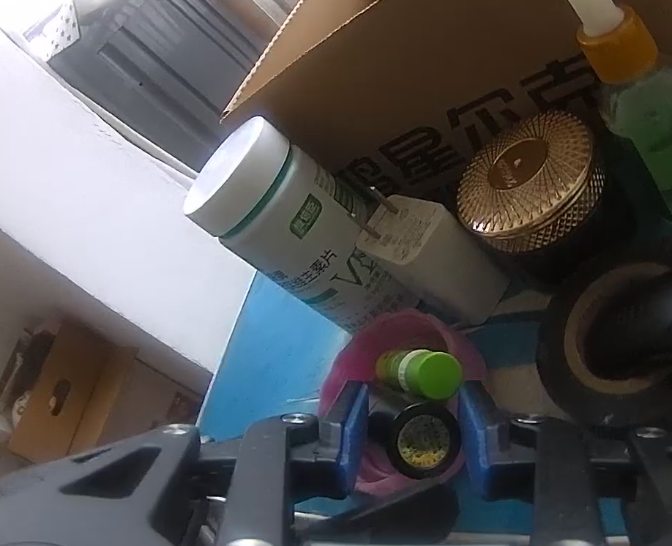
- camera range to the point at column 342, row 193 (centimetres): 24.4
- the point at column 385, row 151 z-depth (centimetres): 25.3
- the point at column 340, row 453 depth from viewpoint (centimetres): 9.6
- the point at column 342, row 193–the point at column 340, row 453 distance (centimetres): 16.3
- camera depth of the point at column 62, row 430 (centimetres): 99.0
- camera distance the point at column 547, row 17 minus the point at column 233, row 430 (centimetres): -14.4
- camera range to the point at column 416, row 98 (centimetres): 22.3
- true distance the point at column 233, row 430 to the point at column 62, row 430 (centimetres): 87.4
